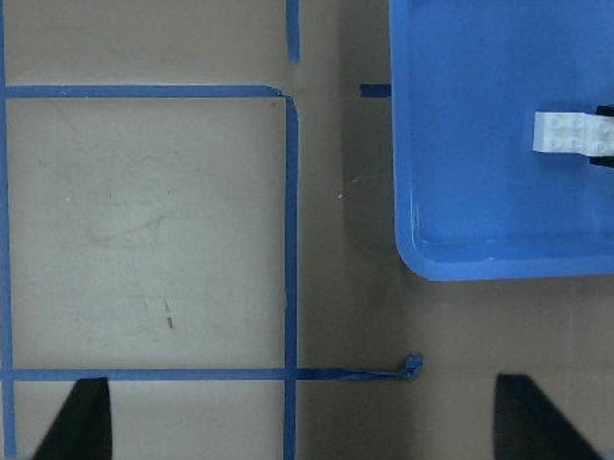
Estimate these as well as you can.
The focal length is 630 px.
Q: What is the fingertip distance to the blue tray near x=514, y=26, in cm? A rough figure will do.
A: Something like 44 centimetres.
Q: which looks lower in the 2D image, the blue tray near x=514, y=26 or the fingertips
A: In the 2D image, the fingertips appear lower than the blue tray near x=514, y=26.
